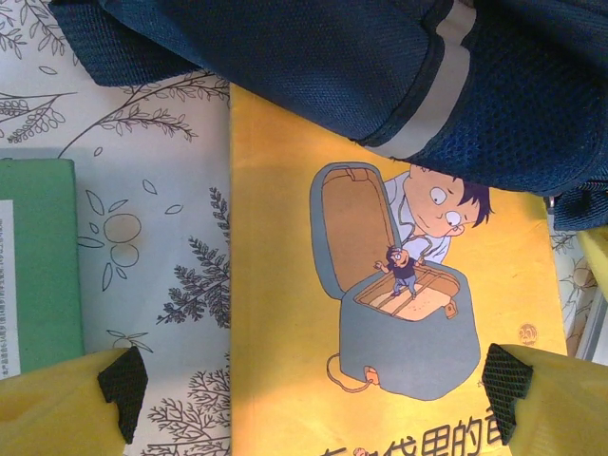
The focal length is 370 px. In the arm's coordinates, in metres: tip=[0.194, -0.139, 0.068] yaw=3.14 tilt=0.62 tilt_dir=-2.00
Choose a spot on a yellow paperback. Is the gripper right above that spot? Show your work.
Yellow paperback: pixel (286, 286)
Where the gripper would land: (279, 335)
Error right in the picture: about 0.002 m
Error up in the picture: about 0.017 m
Picture right, in the arm's axes = (cos(yaw), sin(yaw)) = (cos(3.14), sin(3.14)) = (-1.000, 0.002)
Picture up, in the arm's axes = (-sin(yaw), cos(yaw)) = (-0.002, -1.000)
Move = error right * picture right + error up * picture up = 0.002 * (-1.000, 0.002) + 0.017 * (-0.002, -1.000) = (-0.002, -0.017) m
New position = tip + move = (0.194, -0.139) + (-0.002, -0.017) = (0.192, -0.156) m
Length of the move = sqrt((-0.002)^2 + (-0.017)^2) = 0.017 m
Lined up (within 0.02 m)? 0.017 < 0.02, so yes
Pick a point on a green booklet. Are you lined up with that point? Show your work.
Green booklet: pixel (38, 267)
Where the gripper would land: (279, 335)
Error right in the picture: about -0.078 m
Error up in the picture: about 0.026 m
Picture right, in the arm's axes = (cos(yaw), sin(yaw)) = (cos(3.14), sin(3.14)) = (-1.000, 0.002)
Picture up, in the arm's axes = (-sin(yaw), cos(yaw)) = (-0.002, -1.000)
Move = error right * picture right + error up * picture up = -0.078 * (-1.000, 0.002) + 0.026 * (-0.002, -1.000) = (0.078, -0.026) m
New position = tip + move = (0.194, -0.139) + (0.078, -0.026) = (0.272, -0.165) m
Length of the move = sqrt(0.078^2 + (-0.026)^2) = 0.082 m
Lined up (within 0.02 m)? 0.082 >= 0.02, so no
